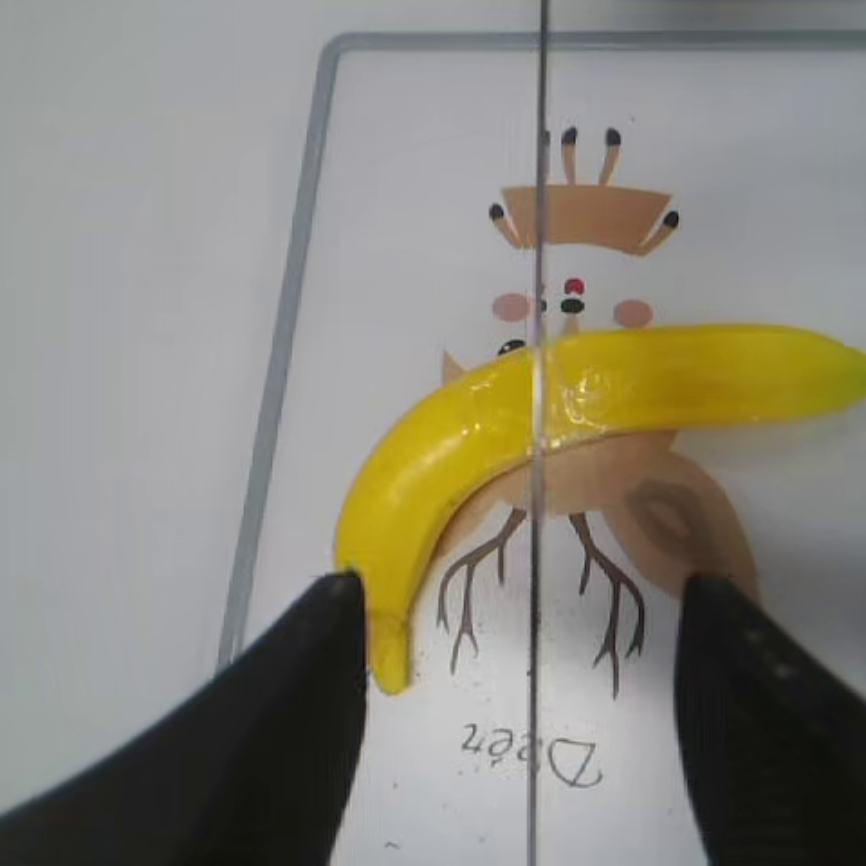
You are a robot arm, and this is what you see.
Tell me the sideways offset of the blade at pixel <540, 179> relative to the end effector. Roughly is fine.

right 1 cm

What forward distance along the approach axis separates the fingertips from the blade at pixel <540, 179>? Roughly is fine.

23 cm

